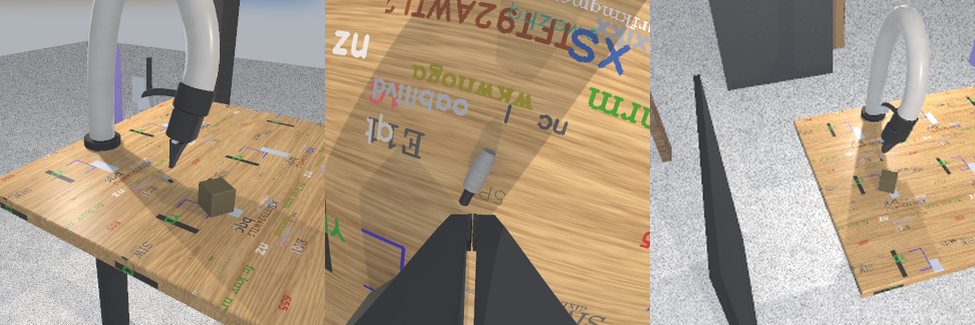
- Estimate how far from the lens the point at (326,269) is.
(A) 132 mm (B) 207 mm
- (B)
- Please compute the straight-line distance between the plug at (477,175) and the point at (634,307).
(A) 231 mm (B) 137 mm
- (B)
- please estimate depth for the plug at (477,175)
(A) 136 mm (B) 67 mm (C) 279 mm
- (A)
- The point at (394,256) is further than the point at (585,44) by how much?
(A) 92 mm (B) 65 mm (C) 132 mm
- (B)
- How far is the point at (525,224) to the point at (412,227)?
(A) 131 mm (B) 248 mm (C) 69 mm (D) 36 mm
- (C)
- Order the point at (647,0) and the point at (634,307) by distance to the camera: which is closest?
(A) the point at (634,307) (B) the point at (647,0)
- (B)
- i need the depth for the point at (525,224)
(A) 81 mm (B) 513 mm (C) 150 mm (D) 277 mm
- (C)
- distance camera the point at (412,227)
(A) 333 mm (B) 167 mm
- (B)
